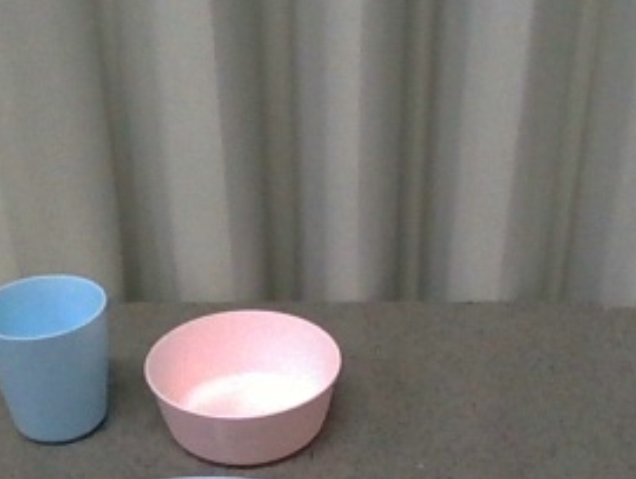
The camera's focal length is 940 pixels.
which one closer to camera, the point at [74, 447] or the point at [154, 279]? point at [74, 447]
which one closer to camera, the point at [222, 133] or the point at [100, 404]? point at [100, 404]
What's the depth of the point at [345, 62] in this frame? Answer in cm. 67.0
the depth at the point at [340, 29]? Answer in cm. 66.1
